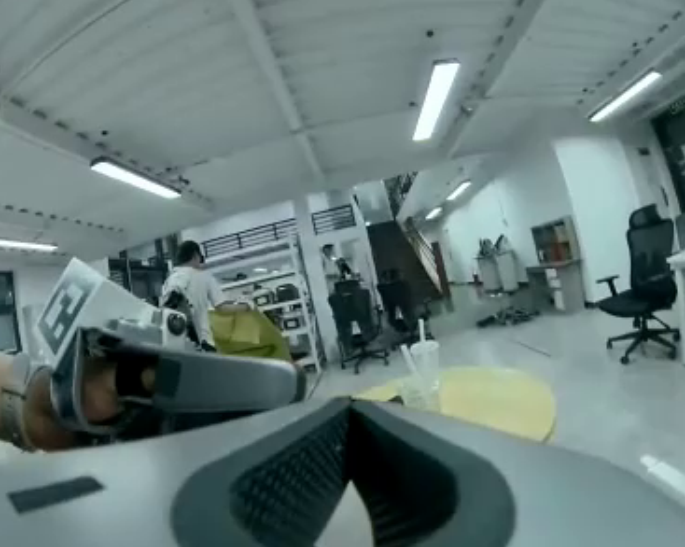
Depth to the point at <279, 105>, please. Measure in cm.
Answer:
230.5 cm
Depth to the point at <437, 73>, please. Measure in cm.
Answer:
168.5 cm
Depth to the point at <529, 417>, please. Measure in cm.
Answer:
50.0 cm
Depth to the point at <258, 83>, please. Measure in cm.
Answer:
196.9 cm
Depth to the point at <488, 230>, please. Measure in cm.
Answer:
466.9 cm
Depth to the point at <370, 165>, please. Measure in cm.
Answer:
387.5 cm
